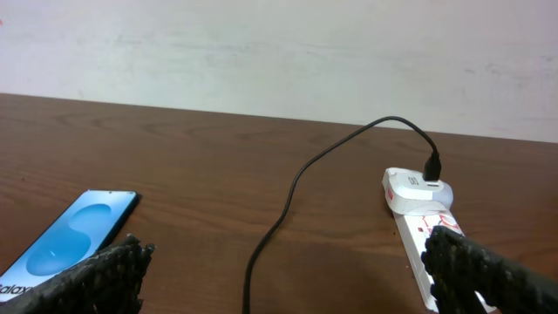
Distance from the end of the fingers to the white adaptor at column 417, row 197, please. -> 27.1 cm.
If the hand keeps moving straight where it points, how far until the fingertips are level with the phone at column 85, row 227? -> 18.2 cm.
Is the phone at column 85, row 227 positioned to the left or right of the gripper in this frame? -> Left.
